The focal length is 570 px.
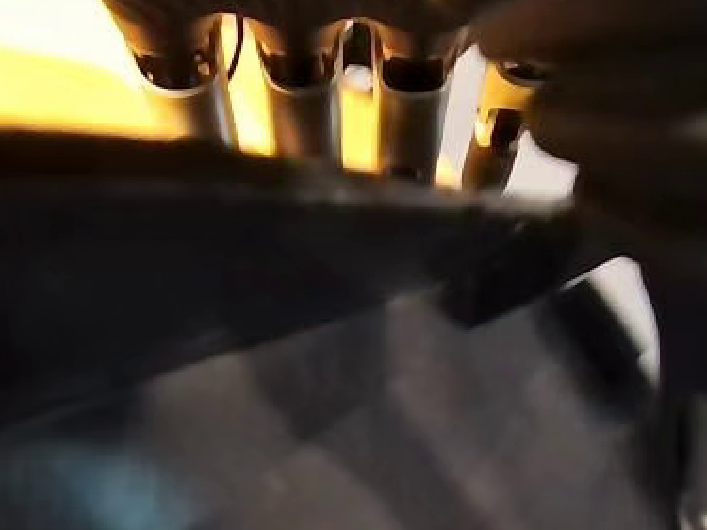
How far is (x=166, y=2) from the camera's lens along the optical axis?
7.6 centimetres

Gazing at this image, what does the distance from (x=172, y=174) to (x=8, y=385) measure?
0.036m

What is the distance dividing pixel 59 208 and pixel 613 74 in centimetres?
5.9

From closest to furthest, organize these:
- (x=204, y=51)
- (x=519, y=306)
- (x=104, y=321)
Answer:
(x=104, y=321) < (x=204, y=51) < (x=519, y=306)

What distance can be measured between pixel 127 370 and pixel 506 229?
0.087 meters

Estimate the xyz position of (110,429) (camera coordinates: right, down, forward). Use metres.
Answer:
(-0.044, 0.030, 0.102)

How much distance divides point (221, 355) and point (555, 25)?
0.071 metres

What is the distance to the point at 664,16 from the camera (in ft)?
0.158

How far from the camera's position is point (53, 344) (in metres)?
0.073

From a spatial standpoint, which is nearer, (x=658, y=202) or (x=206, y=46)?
(x=658, y=202)

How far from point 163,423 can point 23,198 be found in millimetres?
71

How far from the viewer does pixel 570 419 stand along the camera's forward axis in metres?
0.195

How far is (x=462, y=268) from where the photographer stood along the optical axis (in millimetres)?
133

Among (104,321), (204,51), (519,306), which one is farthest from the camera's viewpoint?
(519,306)

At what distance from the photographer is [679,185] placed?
0.063m

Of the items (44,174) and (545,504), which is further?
(545,504)

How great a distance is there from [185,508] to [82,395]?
0.175 feet

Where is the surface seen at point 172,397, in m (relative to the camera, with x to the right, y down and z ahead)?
(-0.038, 0.028, 0.119)

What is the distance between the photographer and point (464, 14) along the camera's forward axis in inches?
2.39

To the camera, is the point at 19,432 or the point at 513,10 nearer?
the point at 513,10

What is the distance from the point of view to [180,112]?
109 millimetres

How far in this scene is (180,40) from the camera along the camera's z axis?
87 mm

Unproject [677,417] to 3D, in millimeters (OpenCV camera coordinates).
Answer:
(51, 24, 89)
